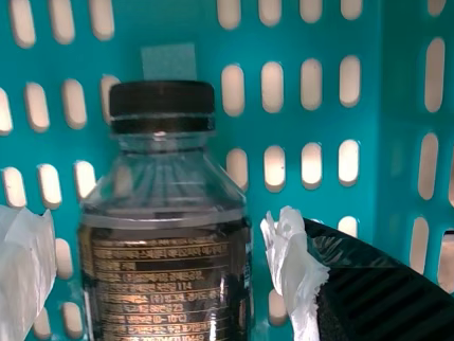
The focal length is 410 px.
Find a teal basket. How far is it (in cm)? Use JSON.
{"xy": [326, 124], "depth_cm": 19.4}
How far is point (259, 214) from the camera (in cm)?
20.6
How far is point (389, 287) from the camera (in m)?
0.09
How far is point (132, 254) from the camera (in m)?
0.14
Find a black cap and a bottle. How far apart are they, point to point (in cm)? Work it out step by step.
Black cap: at (142, 106), depth: about 14.0 cm
Bottle: at (163, 231), depth: about 13.5 cm
Offset in the image plane: about 4.3 cm
Depth offset = 14.0 - 13.5 = 0.5 cm
Distance = sqrt(offset in the image plane^2 + depth offset^2) = sqrt(4.3^2 + 0.5^2) = 4.3 cm
